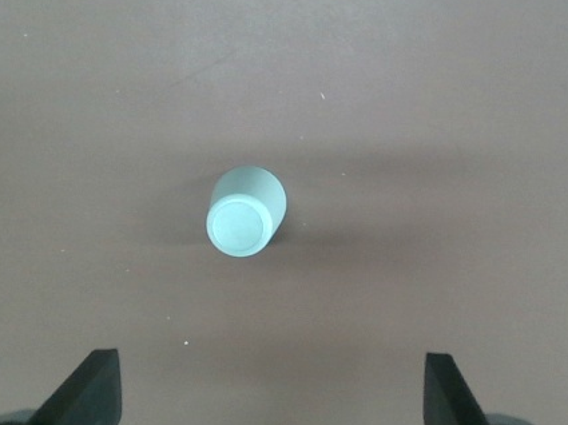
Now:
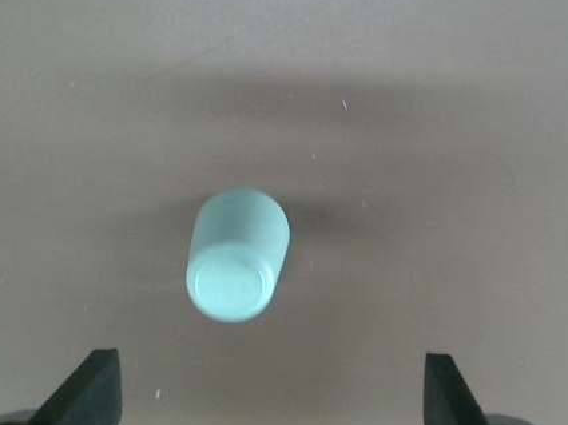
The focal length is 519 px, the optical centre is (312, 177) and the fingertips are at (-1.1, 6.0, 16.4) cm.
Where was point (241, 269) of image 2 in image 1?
[247, 215]
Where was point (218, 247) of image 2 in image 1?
[229, 199]
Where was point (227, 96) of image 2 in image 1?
[234, 94]
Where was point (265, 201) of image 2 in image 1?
[266, 173]
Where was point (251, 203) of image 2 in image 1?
[256, 172]
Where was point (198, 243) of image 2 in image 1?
[214, 200]
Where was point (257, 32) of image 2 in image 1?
[253, 45]
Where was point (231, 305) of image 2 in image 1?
[240, 242]
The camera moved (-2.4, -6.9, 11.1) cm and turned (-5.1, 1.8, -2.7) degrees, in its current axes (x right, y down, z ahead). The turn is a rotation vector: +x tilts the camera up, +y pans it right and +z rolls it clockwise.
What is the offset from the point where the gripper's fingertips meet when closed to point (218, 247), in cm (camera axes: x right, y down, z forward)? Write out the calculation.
Match in image 1: (229, 199)
Lens distortion: small
With the camera's turn undone = (229, 199) rotated by (5.1, -1.8, 2.7) degrees = (212, 148)
Disparity in y = 148 - 247 = -99 px
Pixels from centre = 148 - 177 = -29 px
Depth = (focal length × move down - pixels from centre × move ahead) / disparity = (519 × (-6.9) - (-29) × 11.1) / (-99) = (-3581.1 - (-321.9)) / (-99) = -3259.2 / (-99) = 32.9 cm
Right of the camera = (x - centre x) × depth / focal length = (218 - 312) × 32.9 / 519 = -6.0 cm
Down from the camera = (y - centre y) × depth / focal length = (247 - 177) × 32.9 / 519 = 4.4 cm
From the fingertips = (right, down, depth) - fingertips = (-6.0, 4.4, 32.9) - (-1.1, 6.0, 16.4) = (-4.9, -1.6, 16.5) cm
Is that point where the fingertips would close? no
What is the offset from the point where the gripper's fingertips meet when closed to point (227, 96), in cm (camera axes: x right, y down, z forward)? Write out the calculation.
Match in image 1: (234, 94)
Lens distortion: small
With the camera's turn undone = (234, 94) rotated by (5.1, -1.8, 2.7) degrees = (221, 41)
Disparity in y = 41 - 96 = -55 px
Pixels from centre = 41 - 177 = -136 px
Depth = (focal length × move down - pixels from centre × move ahead) / disparity = (519 × (-6.9) - (-136) × 11.1) / (-55) = (-3581.1 - (-1509.6)) / (-55) = -2071.5 / (-55) = 37.7 cm
Right of the camera = (x - centre x) × depth / focal length = (227 - 312) × 37.7 / 519 = -6.2 cm
Down from the camera = (y - centre y) × depth / focal length = (96 - 177) × 37.7 / 519 = -5.9 cm
From the fingertips = (right, down, depth) - fingertips = (-6.2, -5.9, 37.7) - (-1.1, 6.0, 16.4) = (-5.1, -11.9, 21.3) cm
Is that point where the fingertips would close? no
